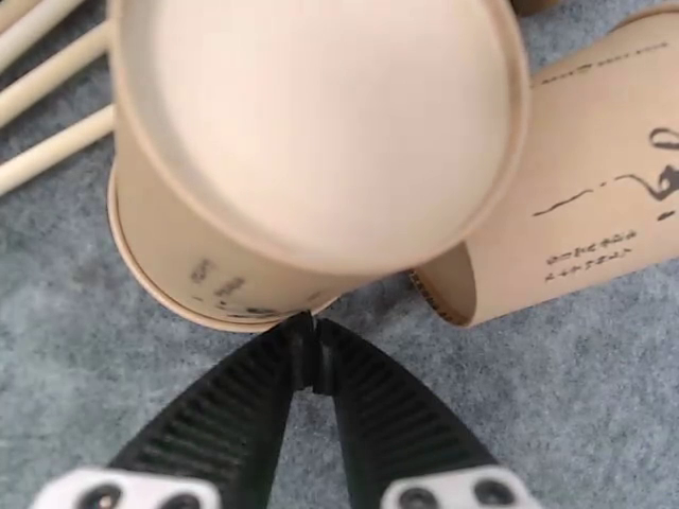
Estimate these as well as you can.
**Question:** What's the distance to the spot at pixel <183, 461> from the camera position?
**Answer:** 81 millimetres

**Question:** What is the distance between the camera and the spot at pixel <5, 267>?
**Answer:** 119 millimetres

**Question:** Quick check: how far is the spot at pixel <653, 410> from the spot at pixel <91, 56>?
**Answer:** 229 millimetres

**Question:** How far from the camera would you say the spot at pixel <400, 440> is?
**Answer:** 89 millimetres

